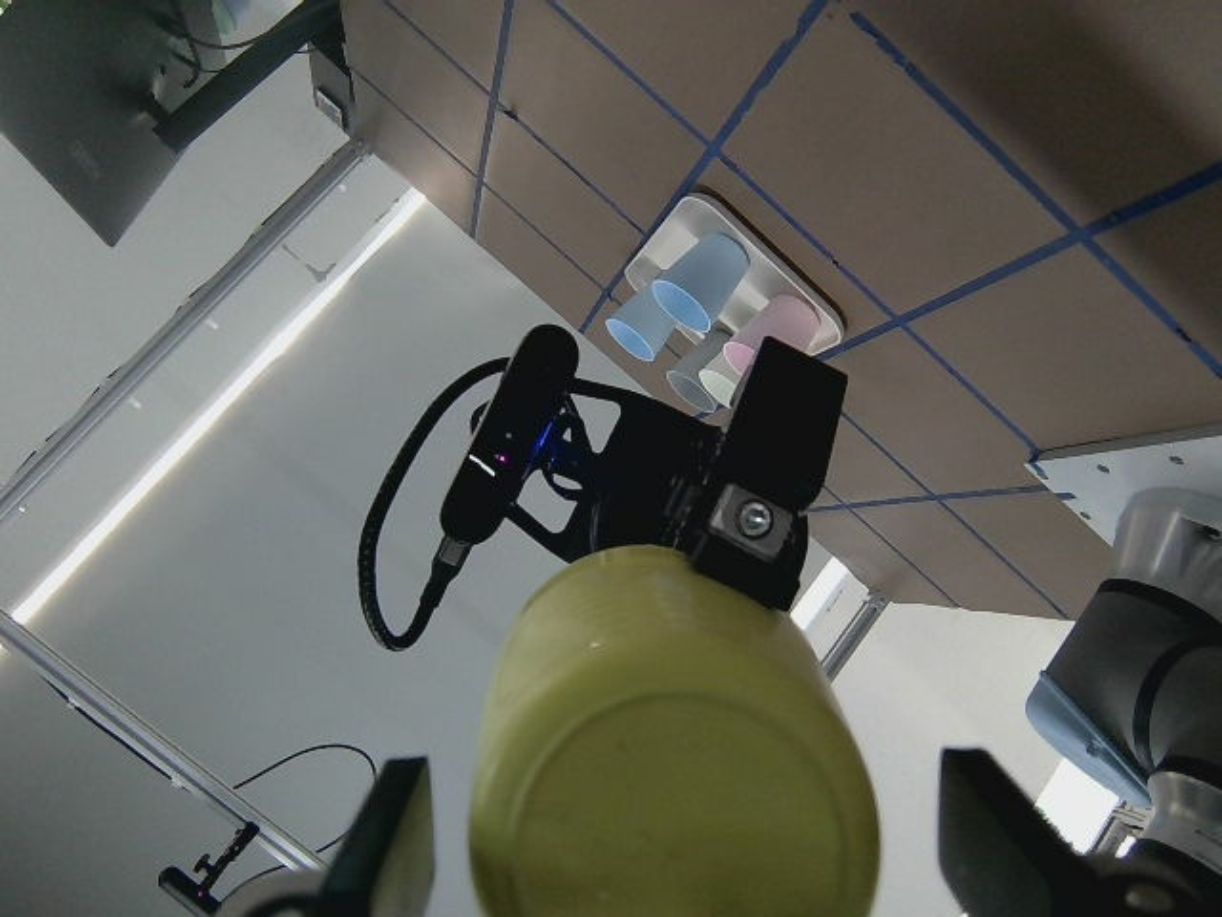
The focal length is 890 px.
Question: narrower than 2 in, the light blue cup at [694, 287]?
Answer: No.

